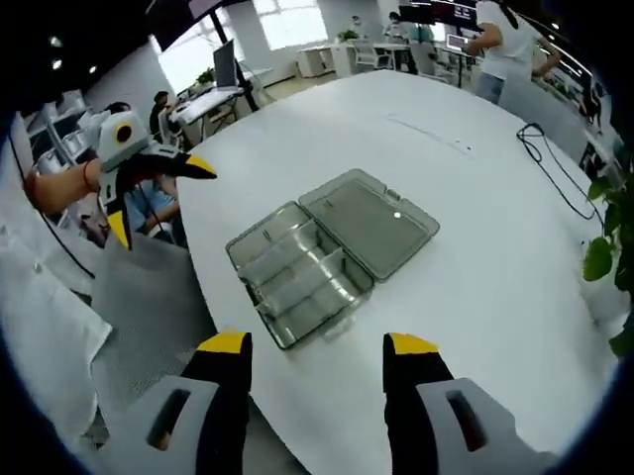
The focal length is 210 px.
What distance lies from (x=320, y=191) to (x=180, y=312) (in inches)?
10.68

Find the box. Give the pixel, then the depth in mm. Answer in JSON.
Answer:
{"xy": [302, 274], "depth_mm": 216}

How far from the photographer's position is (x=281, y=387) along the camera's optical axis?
19.4 cm

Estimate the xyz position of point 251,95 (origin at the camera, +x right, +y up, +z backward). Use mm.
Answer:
(-323, 708, -793)

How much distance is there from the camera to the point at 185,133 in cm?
209.4

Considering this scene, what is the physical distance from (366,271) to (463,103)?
776 mm

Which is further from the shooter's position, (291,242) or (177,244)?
(177,244)

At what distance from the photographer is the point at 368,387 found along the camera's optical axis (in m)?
0.179

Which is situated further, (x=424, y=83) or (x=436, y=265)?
(x=424, y=83)

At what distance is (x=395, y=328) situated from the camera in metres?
0.210

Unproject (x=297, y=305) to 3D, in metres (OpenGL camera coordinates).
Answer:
(-0.025, -0.077, -0.246)

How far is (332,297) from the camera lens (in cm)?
24.4

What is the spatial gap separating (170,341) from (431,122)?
700mm

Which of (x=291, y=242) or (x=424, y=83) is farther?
(x=424, y=83)

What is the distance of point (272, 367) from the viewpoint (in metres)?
0.209

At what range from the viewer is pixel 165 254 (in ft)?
0.940

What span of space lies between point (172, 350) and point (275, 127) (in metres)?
0.596

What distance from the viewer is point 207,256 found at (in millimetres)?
320
